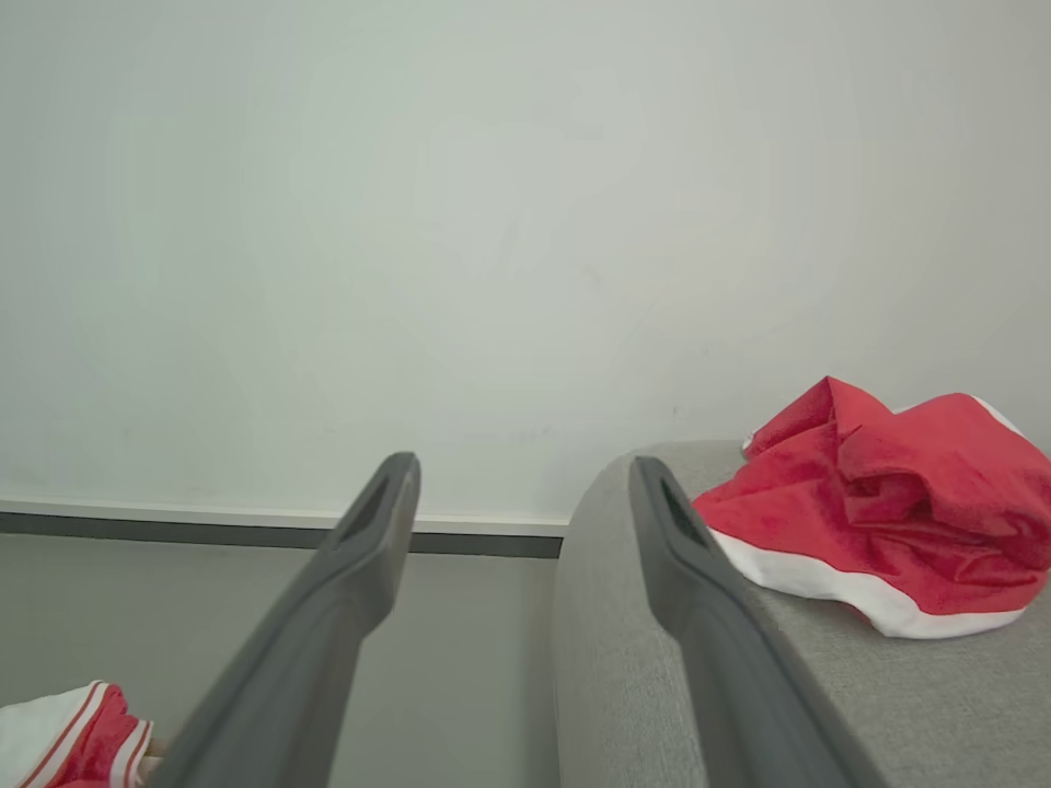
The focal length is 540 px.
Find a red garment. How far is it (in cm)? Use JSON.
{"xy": [896, 512], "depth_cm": 28.3}
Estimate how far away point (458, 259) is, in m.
0.65
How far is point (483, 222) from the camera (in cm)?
62.6
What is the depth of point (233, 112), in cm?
57.4
